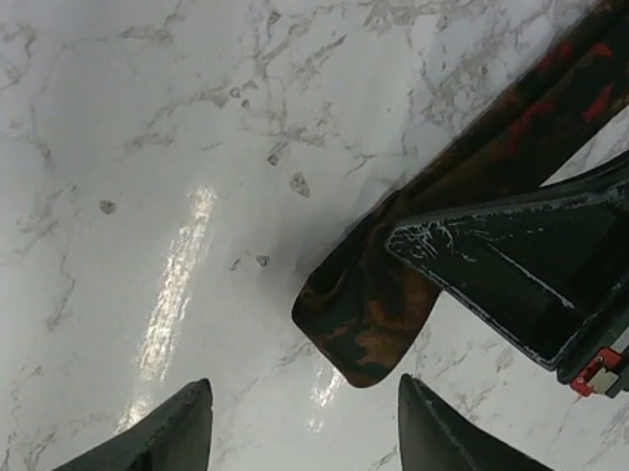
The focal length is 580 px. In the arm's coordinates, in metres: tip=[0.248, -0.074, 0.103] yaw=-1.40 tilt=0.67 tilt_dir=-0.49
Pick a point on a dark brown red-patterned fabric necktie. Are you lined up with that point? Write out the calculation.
Dark brown red-patterned fabric necktie: at (363, 308)
Going straight down, the gripper lands at: (199, 289)
Error right in the picture ≈ 0.057 m
Error up in the picture ≈ -0.008 m
Picture right, in the arm's axes = (cos(yaw), sin(yaw)) = (cos(-1.40), sin(-1.40)) = (0.170, -0.985)
Picture up, in the arm's axes = (-sin(yaw), cos(yaw)) = (0.985, 0.170)
Move = error right · picture right + error up · picture up = 0.057 · (0.170, -0.985) + (-0.008) · (0.985, 0.170) = (0.002, -0.058) m
Target = tip + move = (0.248, -0.074) + (0.002, -0.058) = (0.250, -0.132) m
Distance to move = √(0.002² + (-0.058)²) = 0.058 m
Lined up (within 0.02 m)? 0.058 ≥ 0.02, so no
